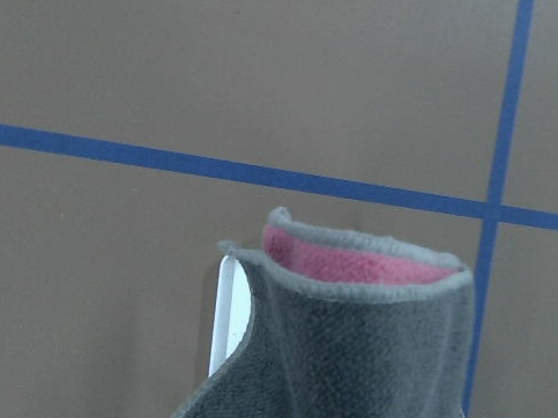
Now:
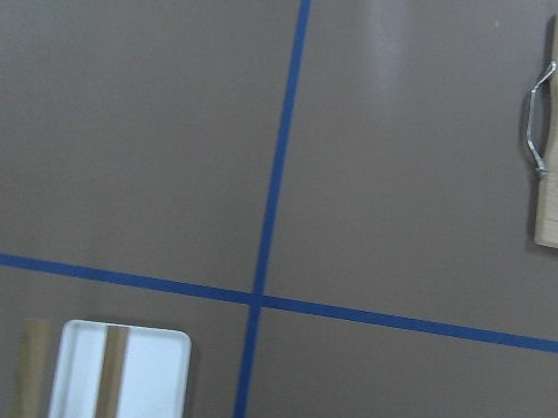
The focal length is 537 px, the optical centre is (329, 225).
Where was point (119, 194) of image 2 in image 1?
[284, 39]
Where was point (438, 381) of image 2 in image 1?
out of view
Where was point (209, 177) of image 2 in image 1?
[424, 18]
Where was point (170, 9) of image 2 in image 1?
out of view
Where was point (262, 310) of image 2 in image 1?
[502, 227]
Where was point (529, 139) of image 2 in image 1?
out of view
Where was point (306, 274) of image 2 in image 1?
out of view
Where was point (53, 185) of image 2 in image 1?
[167, 15]
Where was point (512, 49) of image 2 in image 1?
out of view
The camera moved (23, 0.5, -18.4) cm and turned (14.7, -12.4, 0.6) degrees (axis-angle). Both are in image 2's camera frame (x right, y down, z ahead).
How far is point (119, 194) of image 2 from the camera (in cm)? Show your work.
Same point in image 1: (284, 39)
Lens distortion: small
Corrected for the turn = (284, 39) rotated by (-14.7, 12.4, -0.6) degrees = (400, 183)
Parallax in x = 400 - 119 = 281 px
Pixels from centre = 400 - 329 = 71 px
Depth = (focal length * move right - pixels from centre * move ahead) / parallax = (537 * 23 - 71 * (-18.4)) / 281 = (12351 - (-1306.4)) / 281 = 13657.4 / 281 = 48.6 cm
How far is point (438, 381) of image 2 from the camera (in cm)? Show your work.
Same point in image 1: out of view, so can't triangulate
Depth ≈ 46.0 cm
